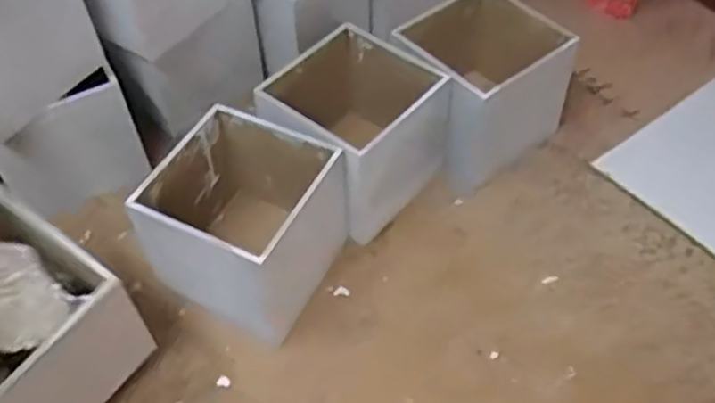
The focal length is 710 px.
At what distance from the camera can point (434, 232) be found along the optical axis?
59.8 cm

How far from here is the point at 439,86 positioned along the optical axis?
55.3 centimetres

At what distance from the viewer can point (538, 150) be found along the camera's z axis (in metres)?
0.652

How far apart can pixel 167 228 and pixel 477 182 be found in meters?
0.268

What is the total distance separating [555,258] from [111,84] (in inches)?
15.23

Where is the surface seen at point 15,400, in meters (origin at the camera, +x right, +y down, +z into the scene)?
(-0.189, 0.110, 0.394)

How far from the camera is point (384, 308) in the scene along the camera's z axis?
1.815ft

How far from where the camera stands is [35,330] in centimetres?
39.0

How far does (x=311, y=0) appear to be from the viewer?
65.2cm

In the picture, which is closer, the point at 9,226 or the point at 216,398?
the point at 9,226

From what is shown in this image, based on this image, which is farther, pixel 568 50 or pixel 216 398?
pixel 568 50

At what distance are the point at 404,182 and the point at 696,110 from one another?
0.987ft

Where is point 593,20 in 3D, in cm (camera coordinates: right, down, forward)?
(25.4, -19.4, 76.8)

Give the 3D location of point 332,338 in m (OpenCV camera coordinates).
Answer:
(-0.018, 0.103, 0.536)

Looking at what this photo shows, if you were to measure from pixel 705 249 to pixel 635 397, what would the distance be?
15.2 cm

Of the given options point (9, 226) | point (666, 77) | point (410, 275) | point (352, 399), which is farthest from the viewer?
point (666, 77)

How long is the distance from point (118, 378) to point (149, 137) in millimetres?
238

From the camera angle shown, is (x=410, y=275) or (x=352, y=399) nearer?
(x=352, y=399)

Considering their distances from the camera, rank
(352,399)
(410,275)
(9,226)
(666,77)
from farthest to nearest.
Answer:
(666,77)
(410,275)
(352,399)
(9,226)

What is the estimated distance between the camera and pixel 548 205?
61.0 cm

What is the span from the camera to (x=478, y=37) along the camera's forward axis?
663 millimetres

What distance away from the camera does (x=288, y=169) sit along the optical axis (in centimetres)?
55.8

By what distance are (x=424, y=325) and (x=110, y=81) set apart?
1.048 ft
